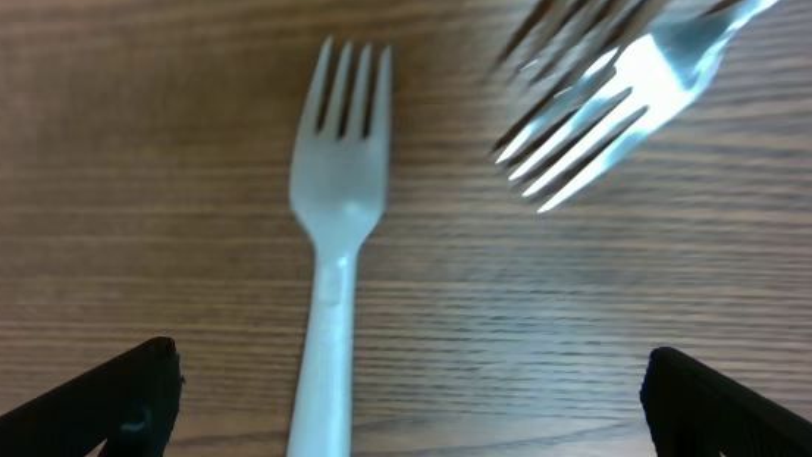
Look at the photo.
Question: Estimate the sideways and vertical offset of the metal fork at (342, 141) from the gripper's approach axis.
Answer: 1.8 centimeters left and 2.9 centimeters up.

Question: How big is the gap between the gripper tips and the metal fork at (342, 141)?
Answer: 6.0 centimeters.

